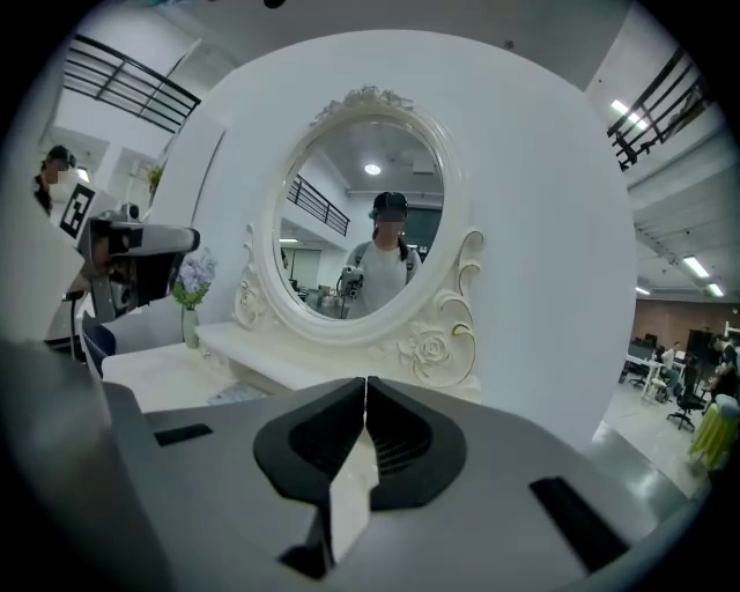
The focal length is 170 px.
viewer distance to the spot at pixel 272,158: 45.2 cm
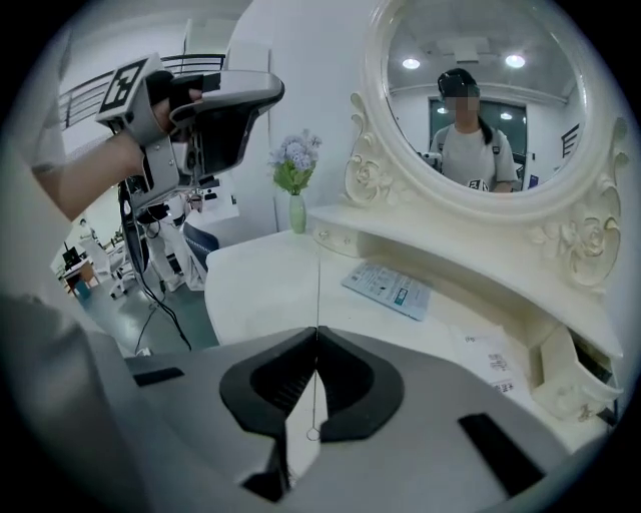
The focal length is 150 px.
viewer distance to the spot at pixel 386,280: 27.8 cm
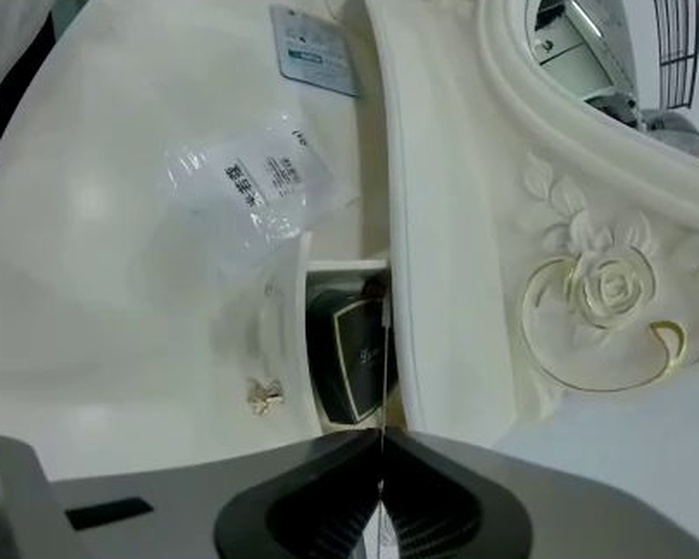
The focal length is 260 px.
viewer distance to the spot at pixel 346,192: 26.0 cm
